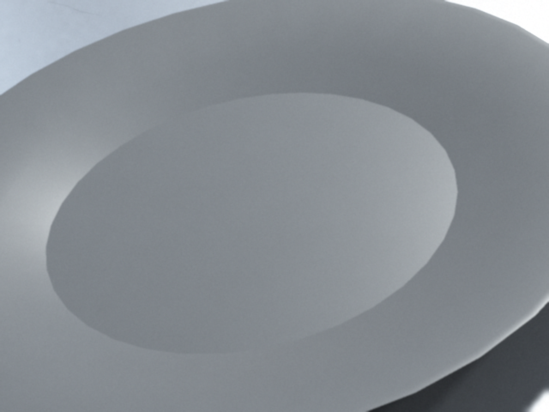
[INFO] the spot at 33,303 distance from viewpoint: 49.6 centimeters.
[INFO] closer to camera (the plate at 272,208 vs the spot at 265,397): The spot at 265,397.
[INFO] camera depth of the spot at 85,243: 52.3 centimeters.
